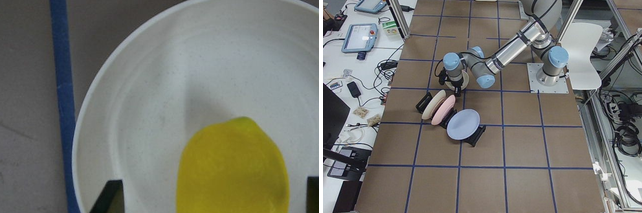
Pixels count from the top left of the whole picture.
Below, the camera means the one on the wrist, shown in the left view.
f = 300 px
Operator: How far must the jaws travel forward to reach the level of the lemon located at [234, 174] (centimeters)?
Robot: Roughly 1.7 cm.
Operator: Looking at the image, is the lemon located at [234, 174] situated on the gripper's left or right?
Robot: Right.
